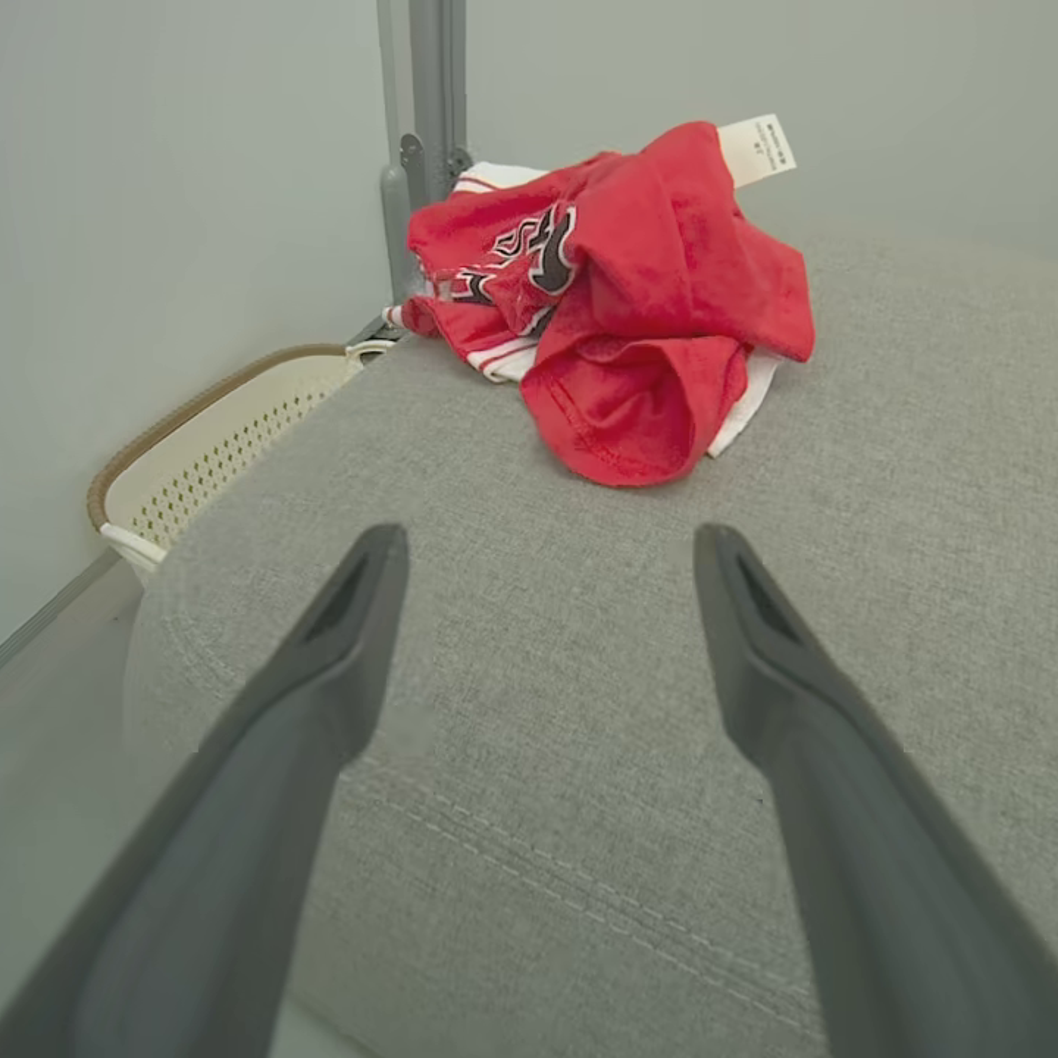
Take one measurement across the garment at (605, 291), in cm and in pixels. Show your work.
True span ≈ 12.0 cm
Edge pixels: (520, 384), (725, 163)
Apparent span = sqrt((725 - 520)^2 + (384 - 163)^2) = 301 px
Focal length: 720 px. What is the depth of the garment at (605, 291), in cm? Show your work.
Depth = focal length * true span / apparent span = 720 * 12.0 / 301 = 28.7 cm
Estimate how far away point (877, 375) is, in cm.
32.0
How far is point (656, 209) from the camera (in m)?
0.278
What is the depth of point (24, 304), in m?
0.470
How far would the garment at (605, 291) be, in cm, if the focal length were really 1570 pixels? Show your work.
Depth = focal length * true span / apparent span = 1570 * 12.0 / 301 = 62.6 cm
